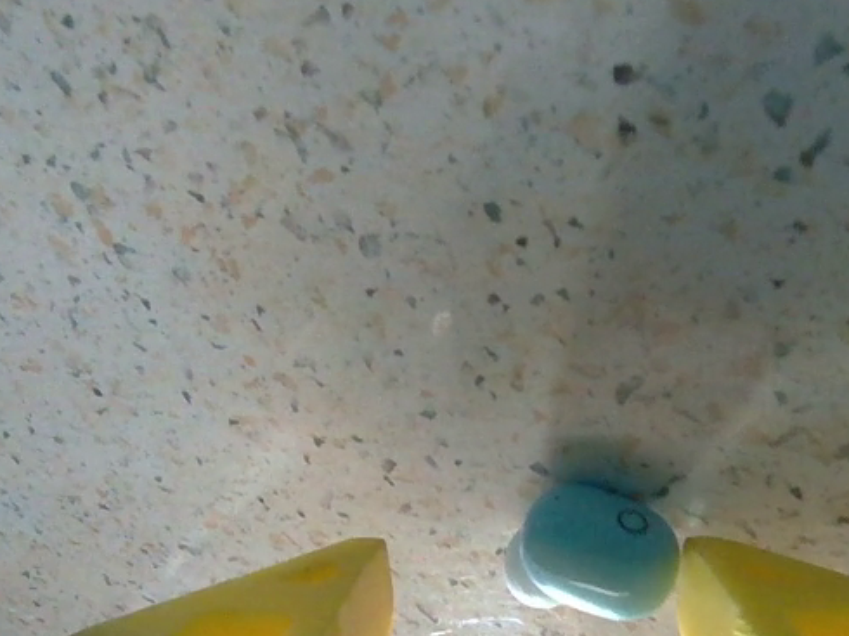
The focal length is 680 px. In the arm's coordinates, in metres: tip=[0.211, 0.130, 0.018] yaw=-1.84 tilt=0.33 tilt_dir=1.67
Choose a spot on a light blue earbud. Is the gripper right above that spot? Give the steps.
Light blue earbud: at (593, 551)
Going straight down, the gripper lands at: (534, 572)
Offset right in the picture: about 0.008 m
Offset up in the picture: about 0.005 m
Picture right, in the arm's axes = (cos(yaw), sin(yaw)) = (cos(-1.84), sin(-1.84)) = (-0.266, -0.964)
Picture up, in the arm's axes = (-sin(yaw), cos(yaw)) = (0.964, -0.266)
Move = offset right * picture right + offset up * picture up = 0.008 * (-0.266, -0.964) + 0.005 * (0.964, -0.266) = (0.003, -0.009) m
Goal = tip + move = (0.211, 0.130) + (0.003, -0.009) = (0.214, 0.121) m
Distance to move = sqrt(0.003^2 + (-0.009)^2) = 0.009 m
Lined up (within 0.02 m)? 0.009 < 0.02, so yes
